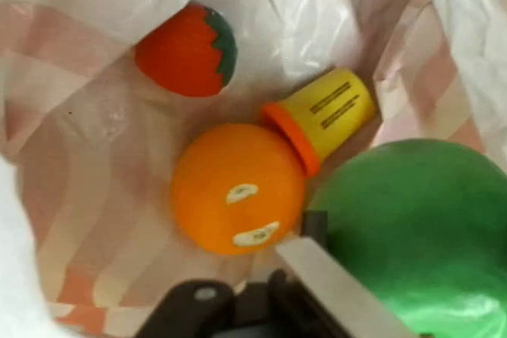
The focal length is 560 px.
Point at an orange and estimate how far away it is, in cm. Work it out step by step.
Position in the image: (235, 180)
Edges: (171, 215), (302, 161)
Size in the image = sqrt((302 - 171)^2 + (215 - 161)^2) = 142 px
Physical size: about 8.5 cm
Depth = focal length * physical size / size in the image = 560 * 8.5 / 142 = 33.5 cm
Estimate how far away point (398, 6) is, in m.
0.354
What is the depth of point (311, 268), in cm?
12.2
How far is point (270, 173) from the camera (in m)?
0.313
